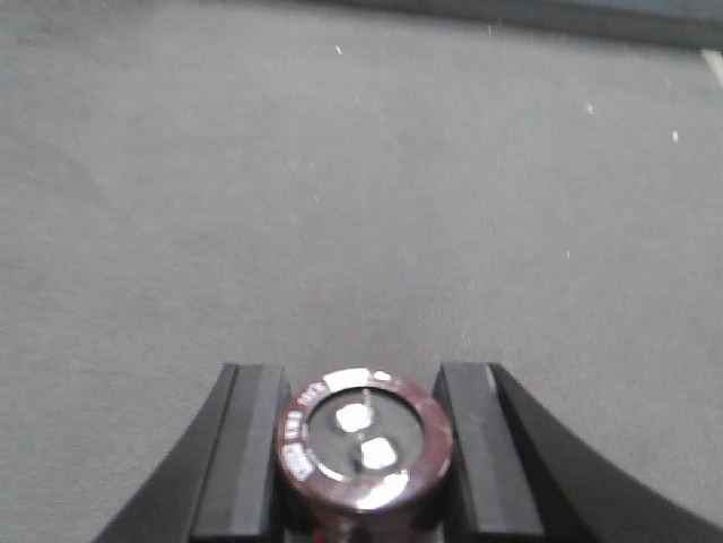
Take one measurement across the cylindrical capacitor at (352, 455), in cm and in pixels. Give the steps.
Real size ≈ 2.7 cm
Endpoints: (278, 455), (450, 455)
Size in pixels = 450 - 278 = 172 px
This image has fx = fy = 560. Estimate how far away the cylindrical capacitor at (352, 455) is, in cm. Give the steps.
Distance = focal length * real size / size in pixels = 560 * 2.7 / 172 = 8.8 cm
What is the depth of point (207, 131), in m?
0.559
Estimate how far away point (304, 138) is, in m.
0.566
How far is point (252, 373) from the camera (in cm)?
10.4
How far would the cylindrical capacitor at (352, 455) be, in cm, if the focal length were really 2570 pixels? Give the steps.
Distance = focal length * real size / size in pixels = 2570 * 2.7 / 172 = 40.3 cm
